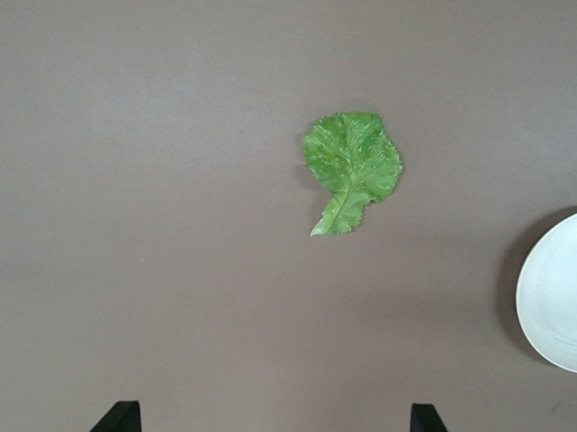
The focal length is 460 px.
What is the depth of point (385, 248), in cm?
61.4
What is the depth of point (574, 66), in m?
0.56
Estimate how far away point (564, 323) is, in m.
0.61
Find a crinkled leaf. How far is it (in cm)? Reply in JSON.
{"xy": [351, 154], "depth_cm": 58.2}
